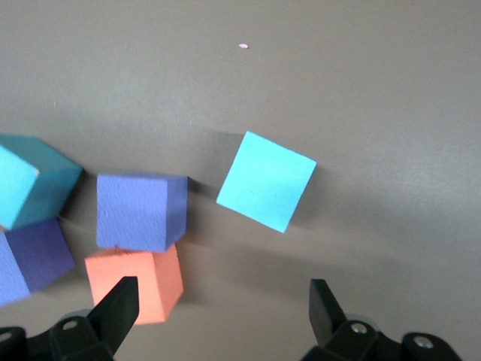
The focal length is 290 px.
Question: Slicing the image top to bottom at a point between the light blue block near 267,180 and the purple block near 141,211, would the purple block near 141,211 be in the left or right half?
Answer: Left

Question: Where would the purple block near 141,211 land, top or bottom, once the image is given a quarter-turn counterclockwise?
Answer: Bottom

